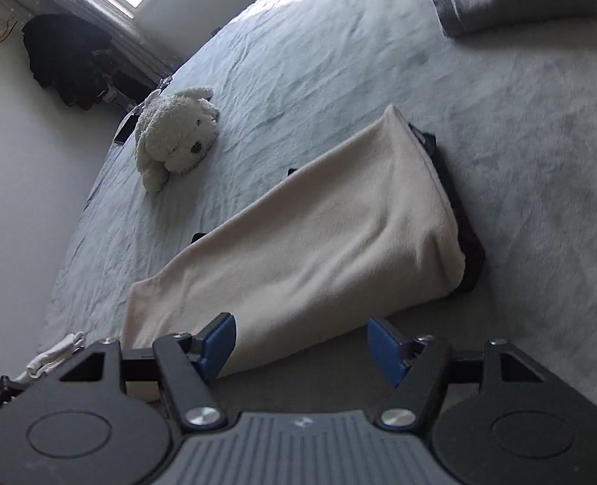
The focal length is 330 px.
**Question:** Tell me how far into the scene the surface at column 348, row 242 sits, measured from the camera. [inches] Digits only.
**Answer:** 8.4

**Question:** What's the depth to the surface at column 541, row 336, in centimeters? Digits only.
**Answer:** 13.5

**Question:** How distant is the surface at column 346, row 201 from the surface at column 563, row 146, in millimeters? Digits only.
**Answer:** 168

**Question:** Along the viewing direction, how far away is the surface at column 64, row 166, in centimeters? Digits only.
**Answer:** 180.1

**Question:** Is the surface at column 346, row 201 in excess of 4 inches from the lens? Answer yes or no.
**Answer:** Yes.

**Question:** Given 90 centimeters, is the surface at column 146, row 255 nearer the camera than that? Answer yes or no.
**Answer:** Yes.

